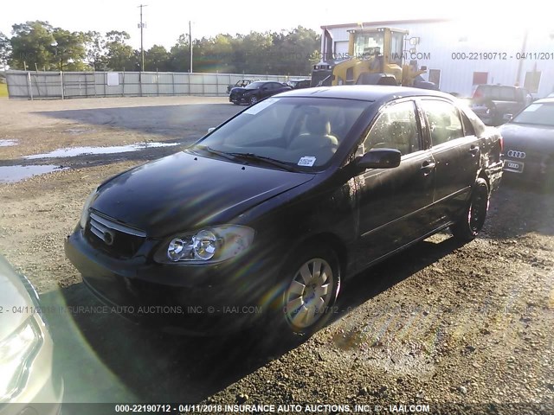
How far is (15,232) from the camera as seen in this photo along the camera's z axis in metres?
5.22

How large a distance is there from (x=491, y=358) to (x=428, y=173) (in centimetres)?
174

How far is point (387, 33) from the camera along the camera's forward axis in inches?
750

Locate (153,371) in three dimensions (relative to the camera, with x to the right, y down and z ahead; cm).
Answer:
(-78, 103, 298)

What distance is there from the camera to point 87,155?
1018cm

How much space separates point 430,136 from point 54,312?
356cm

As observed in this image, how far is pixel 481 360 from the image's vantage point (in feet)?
10.2

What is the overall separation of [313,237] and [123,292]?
1.27 metres

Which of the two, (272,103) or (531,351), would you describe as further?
(272,103)

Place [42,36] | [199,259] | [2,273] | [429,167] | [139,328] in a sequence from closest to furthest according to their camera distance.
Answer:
[2,273] < [199,259] < [139,328] < [429,167] < [42,36]

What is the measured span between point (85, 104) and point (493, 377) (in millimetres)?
30197

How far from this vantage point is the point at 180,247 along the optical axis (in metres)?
2.84

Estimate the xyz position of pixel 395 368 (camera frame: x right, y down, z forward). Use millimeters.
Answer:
(759, 1036, 3047)

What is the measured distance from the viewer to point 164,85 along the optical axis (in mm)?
42688

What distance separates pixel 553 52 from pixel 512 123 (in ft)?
99.4

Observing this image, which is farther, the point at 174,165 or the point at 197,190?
the point at 174,165

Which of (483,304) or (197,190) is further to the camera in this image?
(483,304)

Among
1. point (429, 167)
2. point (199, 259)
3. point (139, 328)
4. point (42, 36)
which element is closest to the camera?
point (199, 259)

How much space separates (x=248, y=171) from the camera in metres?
3.52

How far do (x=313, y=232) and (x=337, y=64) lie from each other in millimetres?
17028

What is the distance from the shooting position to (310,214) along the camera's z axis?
10.4ft

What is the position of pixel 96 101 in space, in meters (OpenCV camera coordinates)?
(-12.22, -7.18, 32.12)

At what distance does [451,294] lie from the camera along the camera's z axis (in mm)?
4062
